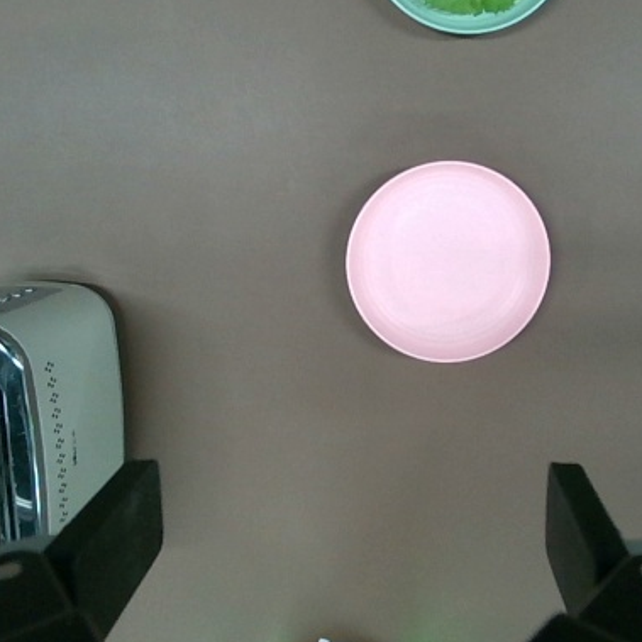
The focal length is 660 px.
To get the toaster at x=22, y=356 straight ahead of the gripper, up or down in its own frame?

down

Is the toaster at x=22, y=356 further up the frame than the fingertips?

yes

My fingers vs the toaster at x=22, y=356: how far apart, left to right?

27.7 centimeters left

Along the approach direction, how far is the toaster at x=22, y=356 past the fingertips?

about 33.5 centimeters

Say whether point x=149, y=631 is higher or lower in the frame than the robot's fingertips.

lower

